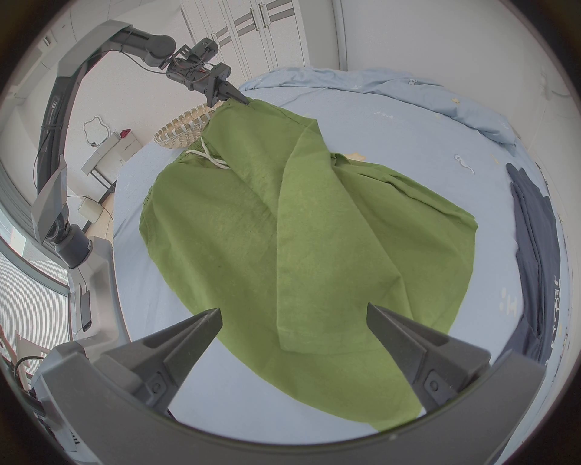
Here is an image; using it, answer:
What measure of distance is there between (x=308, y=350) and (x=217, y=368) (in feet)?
0.30

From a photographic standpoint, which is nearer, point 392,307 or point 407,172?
point 392,307

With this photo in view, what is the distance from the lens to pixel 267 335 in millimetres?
116

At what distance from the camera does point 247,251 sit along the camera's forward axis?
165mm

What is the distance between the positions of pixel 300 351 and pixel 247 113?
353mm

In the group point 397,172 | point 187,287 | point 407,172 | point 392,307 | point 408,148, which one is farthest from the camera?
point 408,148

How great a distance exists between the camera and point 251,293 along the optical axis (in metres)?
0.14

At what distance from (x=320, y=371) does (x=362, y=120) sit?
44.5cm

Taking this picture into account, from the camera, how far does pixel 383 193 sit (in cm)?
14.0

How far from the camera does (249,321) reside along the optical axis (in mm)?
119

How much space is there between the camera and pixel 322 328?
113 millimetres

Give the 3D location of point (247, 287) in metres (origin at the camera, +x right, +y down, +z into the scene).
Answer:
(-0.040, 0.051, 0.141)

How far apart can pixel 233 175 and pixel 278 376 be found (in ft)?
0.81

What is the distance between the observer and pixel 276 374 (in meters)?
0.10

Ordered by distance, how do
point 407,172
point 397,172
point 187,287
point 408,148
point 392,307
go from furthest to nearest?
point 408,148, point 407,172, point 397,172, point 187,287, point 392,307

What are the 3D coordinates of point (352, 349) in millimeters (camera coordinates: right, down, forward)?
(50, 94, 104)

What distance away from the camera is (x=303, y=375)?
0.10m

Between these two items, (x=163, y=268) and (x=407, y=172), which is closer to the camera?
(x=163, y=268)

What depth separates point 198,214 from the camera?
18.8 cm

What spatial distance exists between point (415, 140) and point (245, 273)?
1.266 ft

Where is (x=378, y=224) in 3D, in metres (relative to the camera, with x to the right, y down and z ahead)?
(0.089, -0.008, 0.145)

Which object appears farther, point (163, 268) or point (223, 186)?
point (223, 186)

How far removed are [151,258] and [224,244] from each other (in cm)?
11.8
